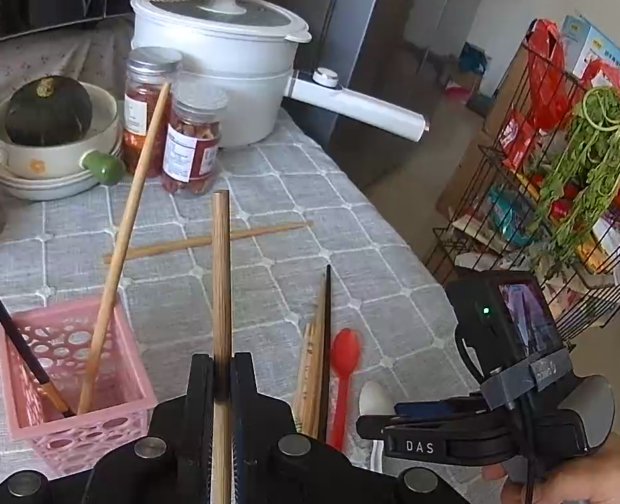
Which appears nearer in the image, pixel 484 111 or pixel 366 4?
pixel 366 4

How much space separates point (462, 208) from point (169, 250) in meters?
0.537

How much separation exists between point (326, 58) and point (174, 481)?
2.248 ft

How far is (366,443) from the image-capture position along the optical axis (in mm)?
308

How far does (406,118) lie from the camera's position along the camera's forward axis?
557mm

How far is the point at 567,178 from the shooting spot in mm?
429

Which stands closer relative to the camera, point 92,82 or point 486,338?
point 486,338

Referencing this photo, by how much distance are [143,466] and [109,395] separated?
0.234 meters

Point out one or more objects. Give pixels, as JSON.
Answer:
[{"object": "pink perforated basket", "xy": [70, 393]}, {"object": "tan wooden chopstick", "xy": [222, 312]}]

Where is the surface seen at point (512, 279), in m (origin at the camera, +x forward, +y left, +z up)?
(0.249, -0.137, -0.017)

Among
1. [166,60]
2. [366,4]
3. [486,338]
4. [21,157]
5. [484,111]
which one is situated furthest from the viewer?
[484,111]

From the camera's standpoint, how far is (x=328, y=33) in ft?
2.011

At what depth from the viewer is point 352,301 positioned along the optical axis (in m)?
0.419

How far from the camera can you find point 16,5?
1.239ft

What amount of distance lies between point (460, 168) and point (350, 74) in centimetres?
66.5

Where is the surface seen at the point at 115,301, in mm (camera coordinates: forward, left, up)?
(210, 109, -28)

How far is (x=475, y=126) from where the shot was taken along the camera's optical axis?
2232 millimetres

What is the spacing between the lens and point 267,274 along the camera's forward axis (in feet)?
1.336
